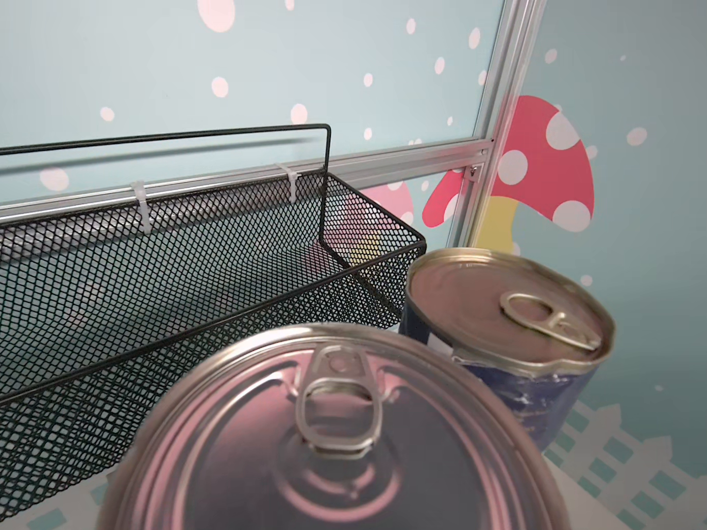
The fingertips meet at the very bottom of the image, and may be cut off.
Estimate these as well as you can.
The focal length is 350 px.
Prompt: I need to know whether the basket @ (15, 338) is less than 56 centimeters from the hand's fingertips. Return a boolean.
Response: true

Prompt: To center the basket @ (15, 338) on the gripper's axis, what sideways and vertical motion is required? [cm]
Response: left 26.5 centimeters, down 7.1 centimeters

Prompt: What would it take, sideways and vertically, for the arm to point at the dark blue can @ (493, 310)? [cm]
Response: right 6.0 centimeters, up 2.7 centimeters

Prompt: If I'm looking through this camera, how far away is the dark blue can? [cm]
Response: 12.7 centimeters

